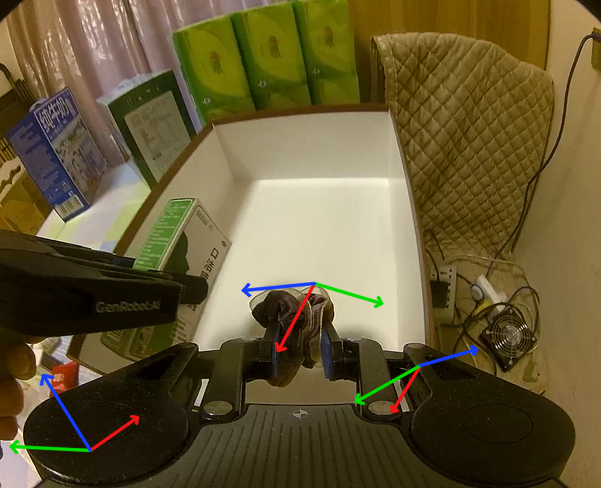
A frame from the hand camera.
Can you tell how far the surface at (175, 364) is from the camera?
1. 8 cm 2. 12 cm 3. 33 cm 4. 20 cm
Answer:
1.
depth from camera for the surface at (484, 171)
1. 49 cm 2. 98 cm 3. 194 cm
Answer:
1.
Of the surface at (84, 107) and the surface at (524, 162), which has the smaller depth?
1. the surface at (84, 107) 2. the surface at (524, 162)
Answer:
2.
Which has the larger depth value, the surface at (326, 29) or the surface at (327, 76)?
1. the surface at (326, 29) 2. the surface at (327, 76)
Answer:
2.
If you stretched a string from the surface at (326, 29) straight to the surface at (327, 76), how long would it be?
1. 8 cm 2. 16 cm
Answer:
1.
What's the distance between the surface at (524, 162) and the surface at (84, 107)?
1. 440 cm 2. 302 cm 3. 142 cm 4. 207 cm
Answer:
4.
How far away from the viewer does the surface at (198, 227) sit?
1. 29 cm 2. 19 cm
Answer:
2.
